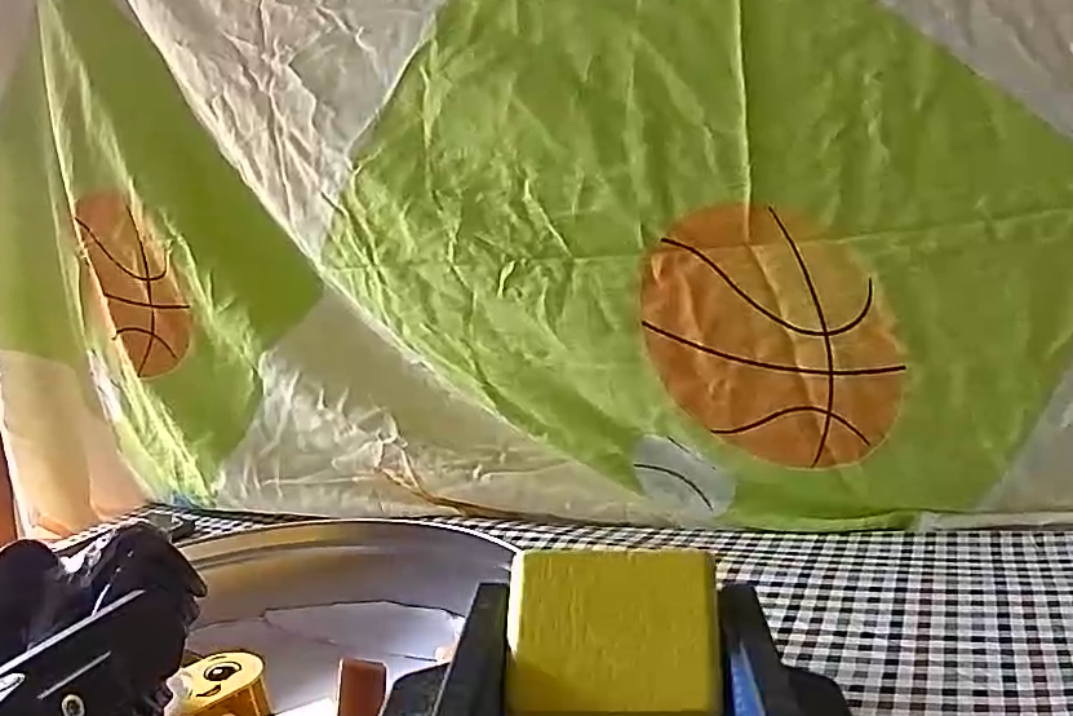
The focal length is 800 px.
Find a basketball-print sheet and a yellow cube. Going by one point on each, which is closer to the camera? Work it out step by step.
Basketball-print sheet: at (904, 39), depth ≈ 39.5 cm
Yellow cube: at (610, 633), depth ≈ 10.4 cm
Depths: 10.4 < 39.5
Answer: yellow cube
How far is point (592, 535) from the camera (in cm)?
53.2
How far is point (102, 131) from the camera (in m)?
0.560
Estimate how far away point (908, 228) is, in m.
0.419
